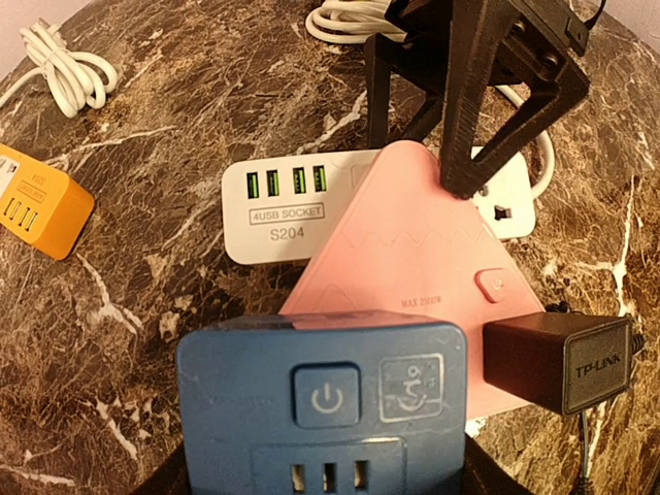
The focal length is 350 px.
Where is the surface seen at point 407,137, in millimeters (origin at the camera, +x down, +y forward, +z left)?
(-64, 192, -50)

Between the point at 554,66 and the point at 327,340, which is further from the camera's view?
the point at 554,66

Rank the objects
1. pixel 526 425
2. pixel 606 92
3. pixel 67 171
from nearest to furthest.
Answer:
pixel 526 425, pixel 67 171, pixel 606 92

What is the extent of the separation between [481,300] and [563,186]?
5.79 inches

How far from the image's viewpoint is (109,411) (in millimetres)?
159

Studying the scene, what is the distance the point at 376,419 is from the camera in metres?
0.061

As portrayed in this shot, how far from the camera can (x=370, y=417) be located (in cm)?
6.1

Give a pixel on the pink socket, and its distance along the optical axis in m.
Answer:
(413, 249), 0.128 m

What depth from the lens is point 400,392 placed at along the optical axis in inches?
2.46

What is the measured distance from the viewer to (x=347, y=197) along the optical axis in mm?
160

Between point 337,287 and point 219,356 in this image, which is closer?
point 219,356

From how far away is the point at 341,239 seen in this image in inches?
5.00

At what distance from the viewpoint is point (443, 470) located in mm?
61

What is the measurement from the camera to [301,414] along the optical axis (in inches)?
2.39

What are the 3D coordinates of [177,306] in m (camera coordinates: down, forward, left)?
(0.031, 0.180, 0.078)

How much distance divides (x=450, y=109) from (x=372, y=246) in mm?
58

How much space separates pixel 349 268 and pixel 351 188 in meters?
0.049

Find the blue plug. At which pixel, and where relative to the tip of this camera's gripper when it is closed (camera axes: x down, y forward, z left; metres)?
[322, 396], offset (-0.027, -0.031, 0.002)

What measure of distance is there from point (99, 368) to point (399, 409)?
0.591 ft
